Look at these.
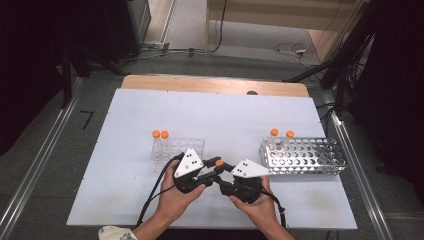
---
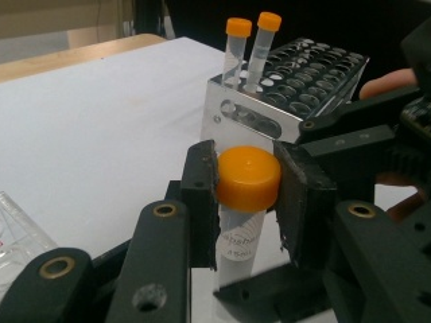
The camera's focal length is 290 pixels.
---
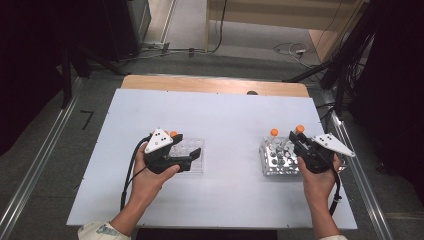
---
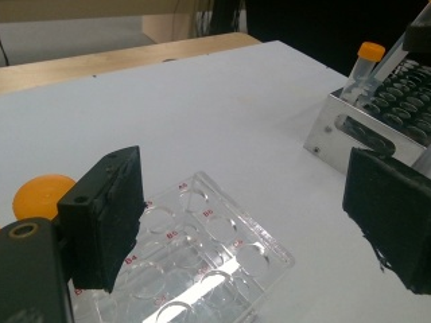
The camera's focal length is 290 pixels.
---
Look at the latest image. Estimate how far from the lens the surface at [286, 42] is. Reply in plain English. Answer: Along the camera's viewing axis, the surface at [286, 42] is 134.2 centimeters out.
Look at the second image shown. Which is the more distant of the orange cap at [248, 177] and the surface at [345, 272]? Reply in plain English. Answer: Between the orange cap at [248, 177] and the surface at [345, 272], the one lying at greater depth is the orange cap at [248, 177].
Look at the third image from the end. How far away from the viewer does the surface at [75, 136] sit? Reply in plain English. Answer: Relative to the camera, the surface at [75, 136] sits at a depth of 29.9 centimeters.
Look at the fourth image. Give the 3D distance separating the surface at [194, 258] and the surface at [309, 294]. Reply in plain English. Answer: The distance from the surface at [194, 258] to the surface at [309, 294] is 11.8 centimeters.
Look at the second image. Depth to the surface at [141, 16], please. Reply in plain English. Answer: Looking through the camera, the surface at [141, 16] is about 140.1 centimeters away.
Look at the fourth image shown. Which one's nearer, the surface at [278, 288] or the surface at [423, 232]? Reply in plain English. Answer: Of the two, the surface at [278, 288] and the surface at [423, 232], the one nearest the camera is the surface at [423, 232].
